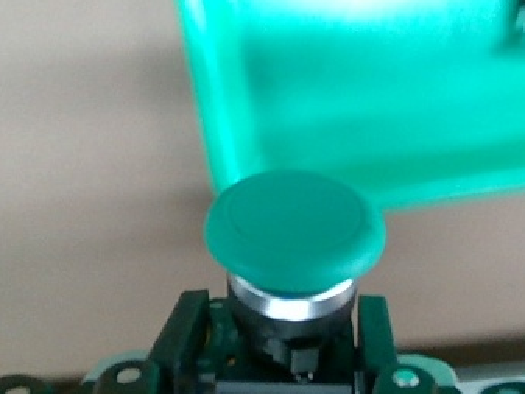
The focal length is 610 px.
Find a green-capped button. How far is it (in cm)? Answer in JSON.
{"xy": [293, 232], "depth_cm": 12.5}
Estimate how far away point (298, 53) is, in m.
0.301
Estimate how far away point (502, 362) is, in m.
0.308
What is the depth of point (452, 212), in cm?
31.6
